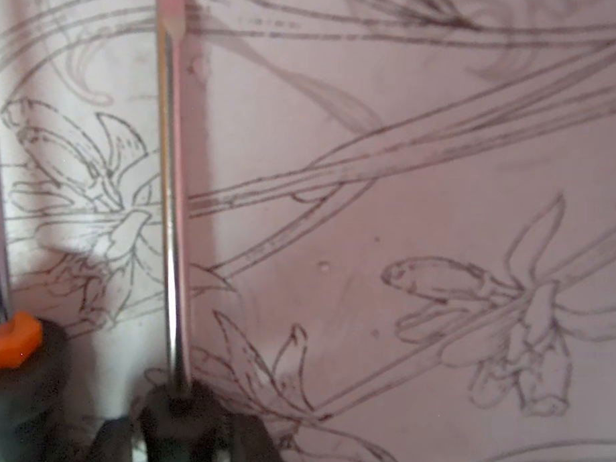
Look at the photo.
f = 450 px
Tell me the distance from the camera to the spot at (247,6). (Unit: centimeters)
Answer: ~7.2 centimeters
Taking depth into account, what's the distance between the spot at (247,6) and the spot at (586,308), in centimeters?
Answer: ~7.5 centimeters
Can you tell how far the spot at (11,355) is from the camera, in centimeters?
Answer: ~7.2 centimeters
How far are the spot at (518,294) and the spot at (11,355) from each other, in centimeters?
Answer: ~9.0 centimeters
depth from camera for the spot at (586,308)
(Unit: centimeters)
Answer: ~9.5 centimeters
What is the depth value of the spot at (472,188), in centimeters?
Answer: ~8.6 centimeters
Now find how far the spot at (472,188) is from the spot at (175,227). (Unit: centimeters)
Answer: ~5.1 centimeters
